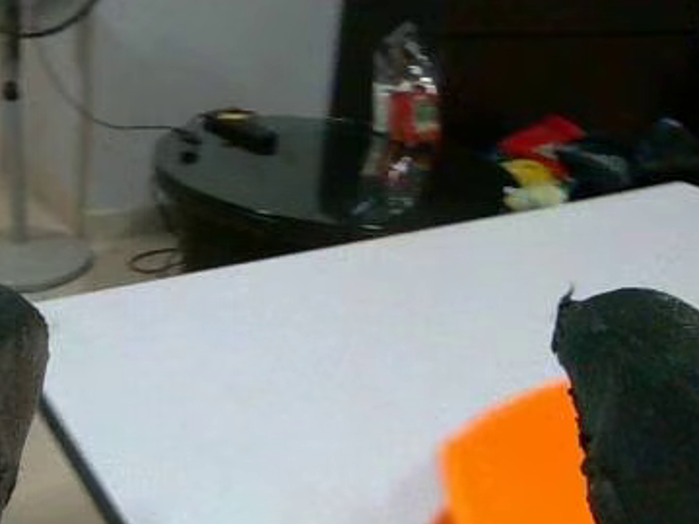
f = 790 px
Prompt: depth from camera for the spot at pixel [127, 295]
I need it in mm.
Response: 472 mm

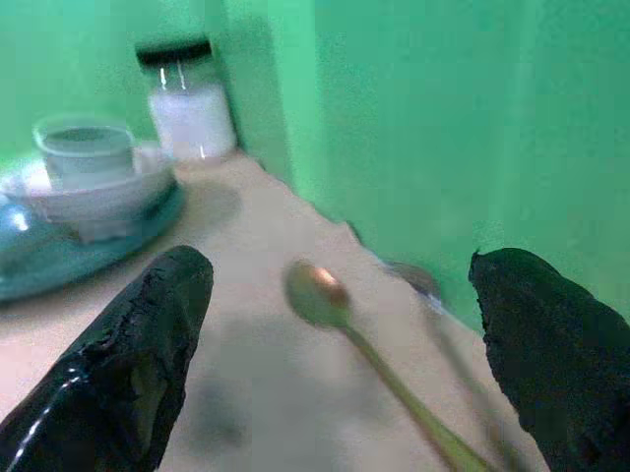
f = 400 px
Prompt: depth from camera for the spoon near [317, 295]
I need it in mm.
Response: 285 mm

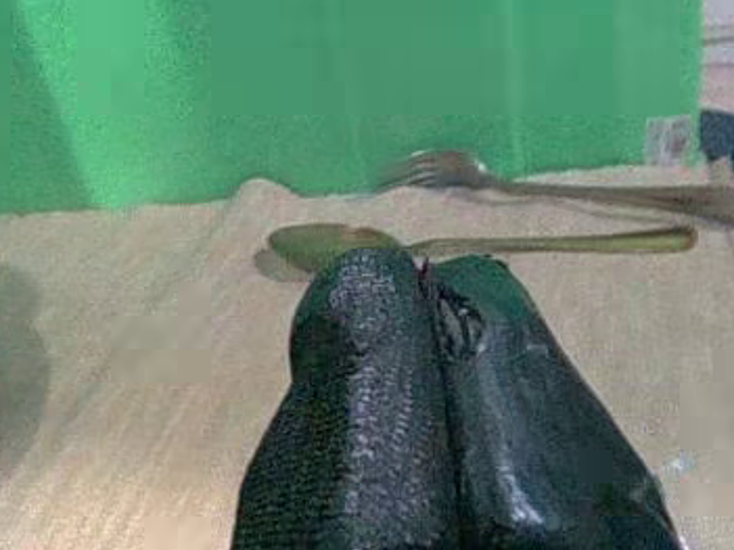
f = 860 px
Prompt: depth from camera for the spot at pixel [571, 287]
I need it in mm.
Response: 350 mm

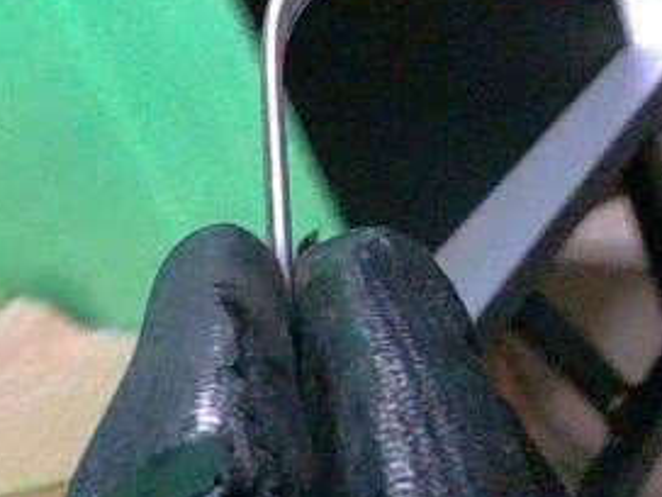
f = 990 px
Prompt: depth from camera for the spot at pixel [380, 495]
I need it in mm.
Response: 63 mm

